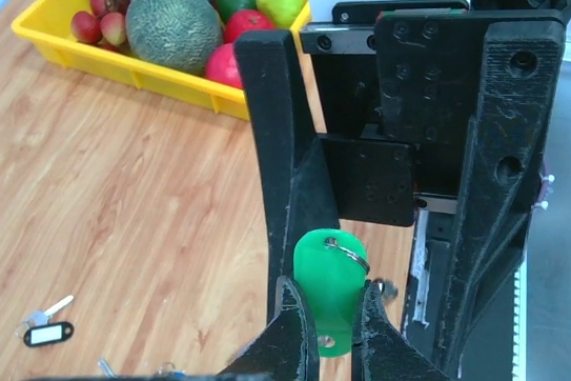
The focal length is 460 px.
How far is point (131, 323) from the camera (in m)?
0.483
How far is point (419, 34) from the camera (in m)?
0.150
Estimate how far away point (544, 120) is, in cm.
13.8
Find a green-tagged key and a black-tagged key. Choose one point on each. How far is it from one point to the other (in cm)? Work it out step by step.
Green-tagged key: at (331, 267), depth ~ 12.7 cm
Black-tagged key: at (49, 334), depth ~ 47.1 cm
Gap in the image plane ~ 31.7 cm
Depth gap = 47.1 - 12.7 = 34.4 cm
Straight-line distance = sqrt(gap in the image plane**2 + depth gap**2) = sqrt(31.7**2 + 34.4**2) = 46.8 cm
